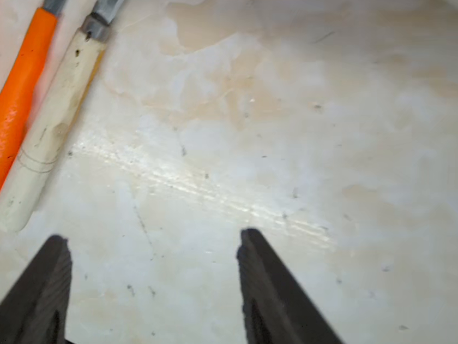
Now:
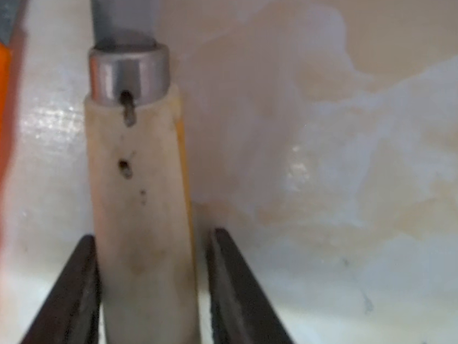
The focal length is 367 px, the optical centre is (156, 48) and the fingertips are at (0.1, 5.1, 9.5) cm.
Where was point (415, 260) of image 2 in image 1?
[202, 131]
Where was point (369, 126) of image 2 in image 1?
[184, 68]
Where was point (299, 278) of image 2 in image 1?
[155, 134]
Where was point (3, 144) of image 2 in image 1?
[46, 53]
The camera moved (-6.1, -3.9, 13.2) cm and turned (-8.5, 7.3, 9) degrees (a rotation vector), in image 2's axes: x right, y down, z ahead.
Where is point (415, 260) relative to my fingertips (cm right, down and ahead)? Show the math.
Match in image 1: (202, 131)
Lens distortion: small
Corrected for the turn = (202, 131) rotated by (8.5, -7.3, -9) degrees = (162, 71)
Parallax in x = 162 - 415 = -253 px
Pixels from centre = 162 - 156 = 6 px
Depth = (focal length × move right - pixels from centre × move ahead) / parallax = (367 × (-6.1) - 6 × 13.2) / (-253) = (-2238.7 - 79.2) / (-253) = -2317.9 / (-253) = 9.2 cm
Right of the camera ≈ 6.5 cm
Down from the camera ≈ 5.0 cm
Offset = (right, down, depth) - fingertips = (6.5, 5.0, 9.2) - (0.1, 5.1, 9.5) = (6.4, -0.1, -0.3) cm
Is that point where the fingertips would close? no
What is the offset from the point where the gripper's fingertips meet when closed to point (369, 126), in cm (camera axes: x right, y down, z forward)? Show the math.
Match in image 1: (184, 68)
Lens distortion: small
Corrected for the turn = (184, 68) rotated by (8.5, -7.3, -9) degrees = (136, 13)
Parallax in x = 136 - 369 = -233 px
Pixels from centre = 136 - 156 = -20 px
Depth = (focal length × move right - pixels from centre × move ahead) / parallax = (367 × (-6.1) - (-20) × 13.2) / (-233) = (-2238.7 - (-264)) / (-233) = -1974.7 / (-233) = 8.5 cm
Right of the camera = (x - centre x) × depth / focal length = (369 - 156) × 8.5 / 367 = 4.9 cm
Down from the camera = (y - centre y) × depth / focal length = (126 - 48) × 8.5 / 367 = 1.8 cm
Offset = (right, down, depth) - fingertips = (4.9, 1.8, 8.5) - (0.1, 5.1, 9.5) = (4.8, -3.3, -1.0) cm
Is that point where the fingertips would close? no
